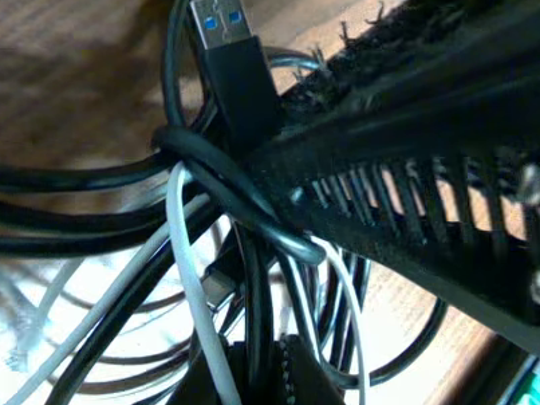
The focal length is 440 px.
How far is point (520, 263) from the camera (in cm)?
6.7
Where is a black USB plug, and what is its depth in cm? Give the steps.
Position in the image: (233, 55)
Endpoints: (209, 81), (267, 63)
Span in pixels = √((267 − 209)² + (81 − 63)²) = 61 px
Real span ≈ 1.5 cm
Distance = focal length × real span / span in pixels = 440 × 1.5 / 61 = 10.8 cm
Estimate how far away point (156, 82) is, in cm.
13.4
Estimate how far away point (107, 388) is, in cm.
13.8
